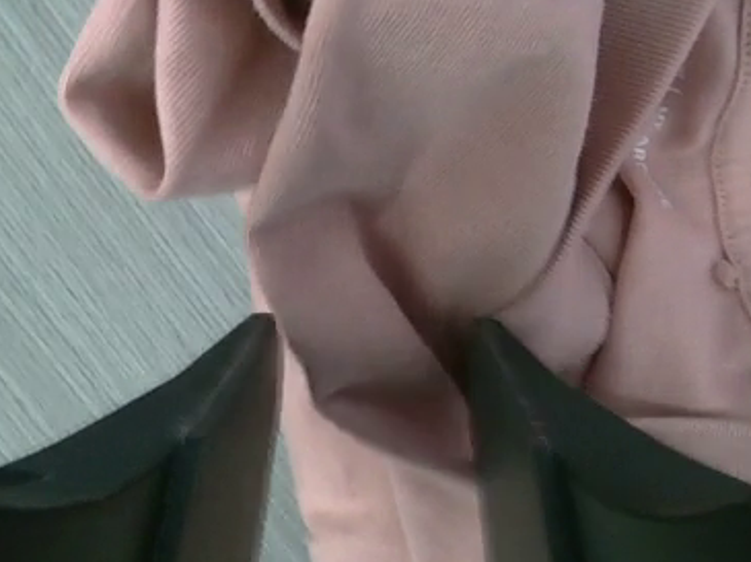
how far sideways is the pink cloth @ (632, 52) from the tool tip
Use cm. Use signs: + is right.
4.4

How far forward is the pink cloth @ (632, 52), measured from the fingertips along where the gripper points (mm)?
28

